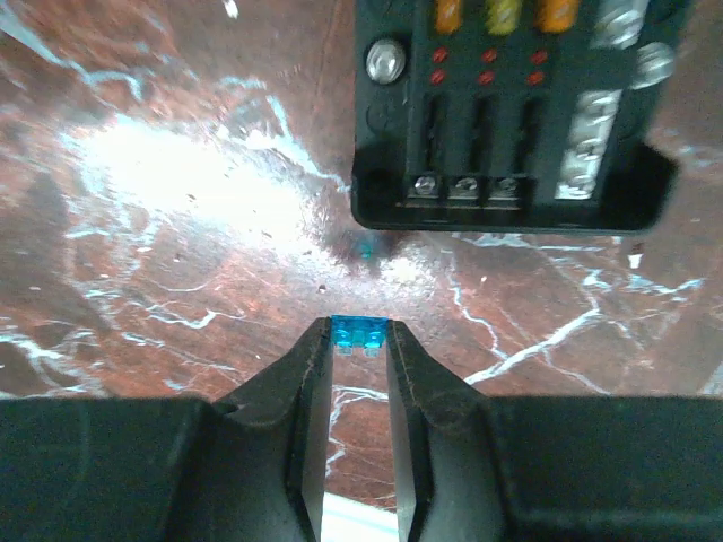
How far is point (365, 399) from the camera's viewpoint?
20.7 centimetres

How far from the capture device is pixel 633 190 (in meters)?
0.128

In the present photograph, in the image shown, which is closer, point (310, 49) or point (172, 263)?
point (310, 49)

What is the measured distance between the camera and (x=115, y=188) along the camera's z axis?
15.8cm

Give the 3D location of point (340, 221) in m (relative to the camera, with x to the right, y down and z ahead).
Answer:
(-0.009, -0.019, 0.161)

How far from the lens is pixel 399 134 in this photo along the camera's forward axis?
131 millimetres

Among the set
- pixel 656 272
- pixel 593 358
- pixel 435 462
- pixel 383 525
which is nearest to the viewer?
pixel 435 462

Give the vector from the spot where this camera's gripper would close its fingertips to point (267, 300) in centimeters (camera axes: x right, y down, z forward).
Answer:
(-3.4, -0.7, 3.1)

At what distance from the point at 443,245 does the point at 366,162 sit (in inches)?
1.88

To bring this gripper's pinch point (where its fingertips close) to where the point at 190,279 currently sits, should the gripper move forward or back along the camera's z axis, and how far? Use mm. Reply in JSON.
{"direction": "forward", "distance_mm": 28}

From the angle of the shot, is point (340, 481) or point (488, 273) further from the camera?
point (340, 481)

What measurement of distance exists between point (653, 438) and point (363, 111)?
11.5 cm

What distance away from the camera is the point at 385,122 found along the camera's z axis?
0.427 ft

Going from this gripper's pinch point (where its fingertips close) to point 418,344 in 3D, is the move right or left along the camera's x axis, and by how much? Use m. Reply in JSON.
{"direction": "right", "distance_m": 0.020}

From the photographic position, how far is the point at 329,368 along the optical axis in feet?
0.465

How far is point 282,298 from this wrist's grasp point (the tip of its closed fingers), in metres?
0.042

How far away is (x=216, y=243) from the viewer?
0.550ft

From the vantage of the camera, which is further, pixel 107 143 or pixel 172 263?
pixel 172 263

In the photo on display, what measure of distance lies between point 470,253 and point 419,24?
8.4 centimetres

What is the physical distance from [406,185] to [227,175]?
64 mm

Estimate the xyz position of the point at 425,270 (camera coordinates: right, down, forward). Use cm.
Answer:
(2.3, -0.2, 17.0)

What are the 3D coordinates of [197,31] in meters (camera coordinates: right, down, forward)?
(-0.050, -0.073, 0.131)

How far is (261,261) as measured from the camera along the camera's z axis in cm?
17.1

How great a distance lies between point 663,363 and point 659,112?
109 millimetres

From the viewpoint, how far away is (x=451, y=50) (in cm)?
10.9

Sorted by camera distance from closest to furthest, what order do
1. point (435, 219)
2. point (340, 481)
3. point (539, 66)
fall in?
point (539, 66), point (435, 219), point (340, 481)

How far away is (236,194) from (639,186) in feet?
0.421
